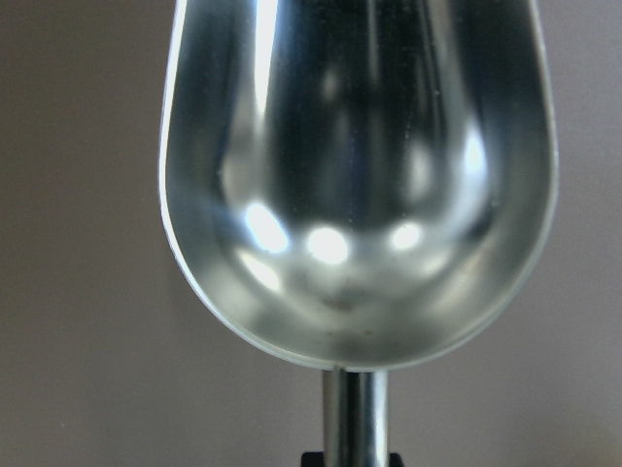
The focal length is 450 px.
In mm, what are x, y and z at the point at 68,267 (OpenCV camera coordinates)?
(-112, 16, 207)

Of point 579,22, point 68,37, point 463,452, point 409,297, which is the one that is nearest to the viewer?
point 409,297

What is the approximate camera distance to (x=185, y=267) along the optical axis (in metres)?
0.140

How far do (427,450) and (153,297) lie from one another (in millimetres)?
186

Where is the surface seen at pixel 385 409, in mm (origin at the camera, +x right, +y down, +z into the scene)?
(20, 47, 120)

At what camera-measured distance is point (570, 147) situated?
221 mm

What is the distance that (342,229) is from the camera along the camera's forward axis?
0.148 metres

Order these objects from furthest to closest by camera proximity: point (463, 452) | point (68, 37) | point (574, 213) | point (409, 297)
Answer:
point (463, 452), point (574, 213), point (68, 37), point (409, 297)

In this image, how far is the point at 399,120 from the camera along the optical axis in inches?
5.92

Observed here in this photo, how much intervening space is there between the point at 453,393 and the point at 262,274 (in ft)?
0.564

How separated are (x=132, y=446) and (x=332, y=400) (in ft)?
0.574

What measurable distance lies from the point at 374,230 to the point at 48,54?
0.147 m

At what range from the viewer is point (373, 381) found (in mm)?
119

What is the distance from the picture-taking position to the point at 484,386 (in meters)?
0.261

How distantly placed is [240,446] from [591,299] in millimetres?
213

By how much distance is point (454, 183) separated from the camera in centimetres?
15.4

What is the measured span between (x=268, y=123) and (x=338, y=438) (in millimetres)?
96

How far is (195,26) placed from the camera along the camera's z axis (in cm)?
14.5

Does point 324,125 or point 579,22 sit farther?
point 579,22

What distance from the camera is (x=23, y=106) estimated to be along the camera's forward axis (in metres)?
0.184

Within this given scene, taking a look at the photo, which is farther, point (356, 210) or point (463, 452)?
point (463, 452)

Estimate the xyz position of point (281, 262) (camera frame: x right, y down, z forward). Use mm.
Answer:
(-10, 10, 145)

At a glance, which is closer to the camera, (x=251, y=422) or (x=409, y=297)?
(x=409, y=297)
